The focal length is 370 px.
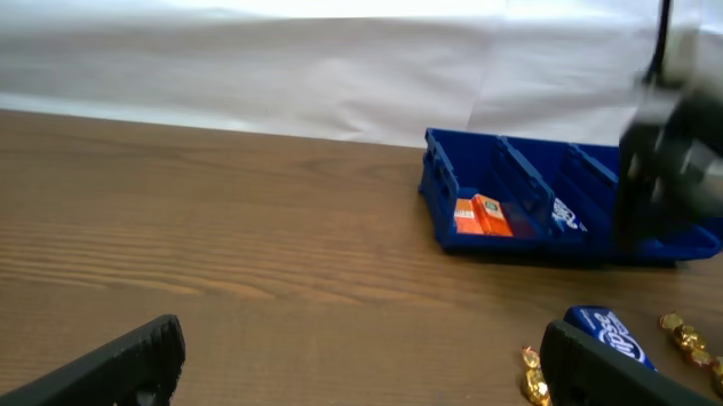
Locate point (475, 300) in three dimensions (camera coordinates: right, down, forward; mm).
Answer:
(107, 92, 350)

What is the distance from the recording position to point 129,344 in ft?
0.259

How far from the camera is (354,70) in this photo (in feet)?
1.756

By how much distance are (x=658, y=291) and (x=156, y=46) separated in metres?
0.692

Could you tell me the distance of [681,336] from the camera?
33.0cm

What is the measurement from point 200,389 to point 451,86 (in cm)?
49.1

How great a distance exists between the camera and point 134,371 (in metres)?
0.080

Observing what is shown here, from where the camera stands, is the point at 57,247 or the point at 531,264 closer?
the point at 57,247

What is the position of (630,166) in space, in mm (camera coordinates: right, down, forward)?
(175, -24, 243)

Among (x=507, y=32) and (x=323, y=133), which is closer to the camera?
(x=507, y=32)

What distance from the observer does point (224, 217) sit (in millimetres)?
412

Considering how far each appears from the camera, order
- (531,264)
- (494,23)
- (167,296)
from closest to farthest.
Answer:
(167,296), (531,264), (494,23)

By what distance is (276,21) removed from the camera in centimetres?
49.9

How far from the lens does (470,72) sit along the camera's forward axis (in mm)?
542

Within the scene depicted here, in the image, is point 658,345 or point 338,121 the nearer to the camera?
point 658,345

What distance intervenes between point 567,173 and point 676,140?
27.2 centimetres

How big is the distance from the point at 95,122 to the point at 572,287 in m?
0.692

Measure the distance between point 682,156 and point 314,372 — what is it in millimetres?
270

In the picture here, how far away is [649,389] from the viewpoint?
6.2 cm

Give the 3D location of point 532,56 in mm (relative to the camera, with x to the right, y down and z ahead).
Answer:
(244, -209, 532)

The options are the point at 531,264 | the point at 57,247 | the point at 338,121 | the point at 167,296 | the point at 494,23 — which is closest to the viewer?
the point at 167,296

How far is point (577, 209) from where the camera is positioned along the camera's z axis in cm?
45.5

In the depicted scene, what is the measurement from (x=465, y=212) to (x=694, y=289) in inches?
10.05
